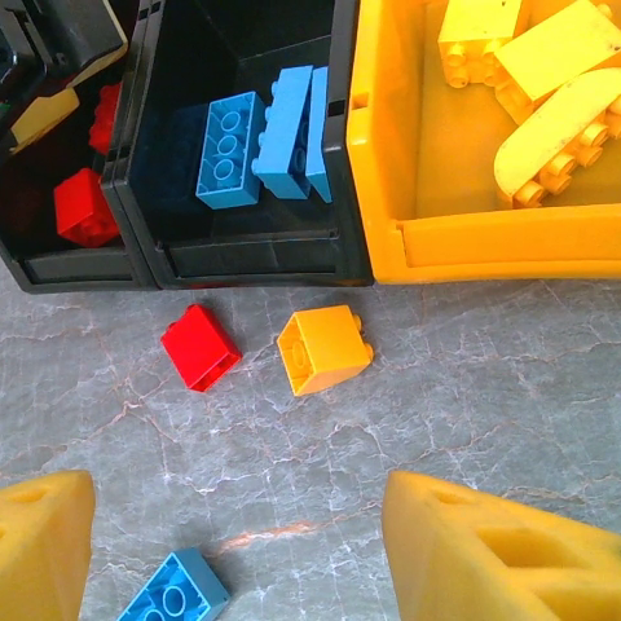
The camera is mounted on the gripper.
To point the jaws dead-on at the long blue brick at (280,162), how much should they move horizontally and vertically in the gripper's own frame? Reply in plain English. Getting the TCP in line with the long blue brick at (280,162) takes 21 mm to the right and 25 mm up.
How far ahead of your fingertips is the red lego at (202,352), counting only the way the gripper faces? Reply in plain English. Counting only the direction the gripper points, the red lego at (202,352) is ahead of the jaw tips by 170 mm.
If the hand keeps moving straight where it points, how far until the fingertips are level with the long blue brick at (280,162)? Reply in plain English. Only counting the approach direction, the long blue brick at (280,162) is forward of the fingertip plane by 199 mm.
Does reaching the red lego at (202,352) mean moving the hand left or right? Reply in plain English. From the hand's current position, the red lego at (202,352) is to the left.
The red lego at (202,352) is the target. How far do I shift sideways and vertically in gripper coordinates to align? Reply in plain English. The alignment correction needed for the red lego at (202,352) in the tool frame is 20 mm to the left and 72 mm down.
